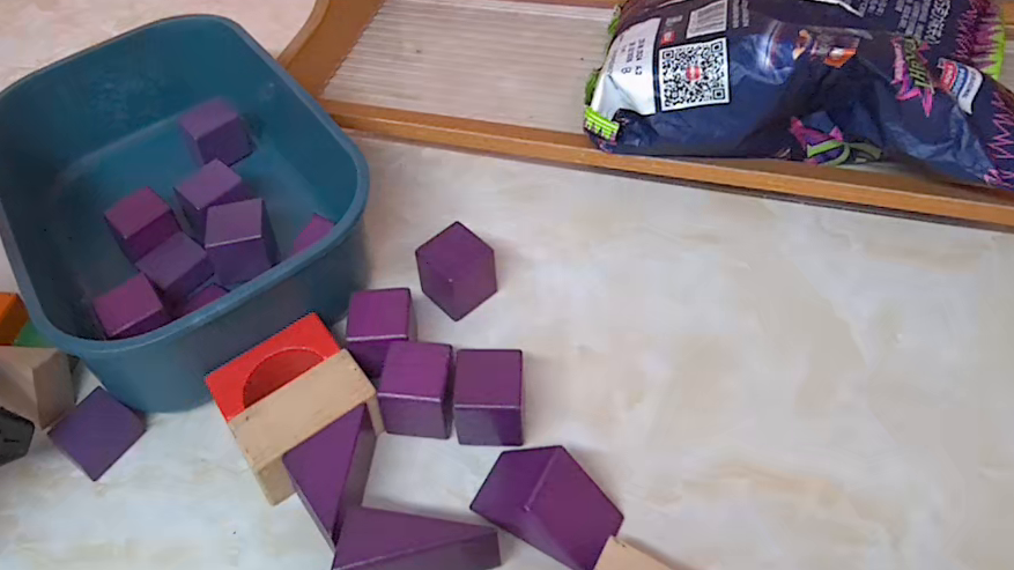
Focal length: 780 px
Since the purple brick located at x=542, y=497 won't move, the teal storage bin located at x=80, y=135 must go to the right in the image to meet it.
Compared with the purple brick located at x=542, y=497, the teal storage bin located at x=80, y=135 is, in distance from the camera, farther.
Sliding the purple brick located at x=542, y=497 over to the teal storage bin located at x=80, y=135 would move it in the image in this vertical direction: up.
